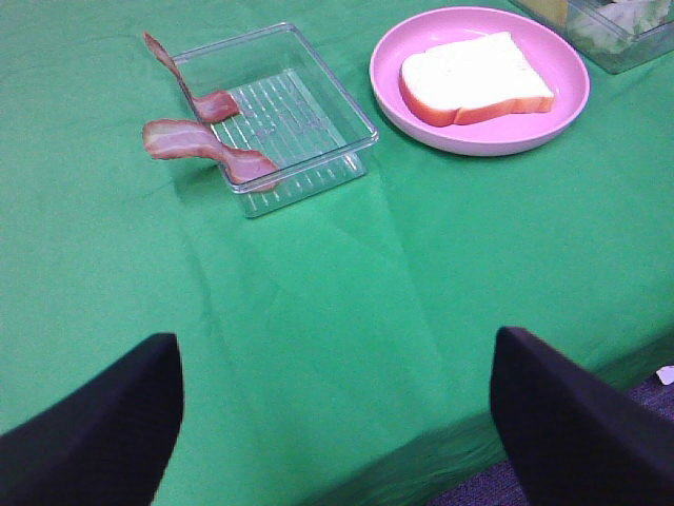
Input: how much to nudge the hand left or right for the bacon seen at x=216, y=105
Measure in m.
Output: left: 0.11
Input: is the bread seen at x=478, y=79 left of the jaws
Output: no
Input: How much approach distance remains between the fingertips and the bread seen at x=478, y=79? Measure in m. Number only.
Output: 0.42
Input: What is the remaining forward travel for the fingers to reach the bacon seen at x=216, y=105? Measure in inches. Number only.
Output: 17
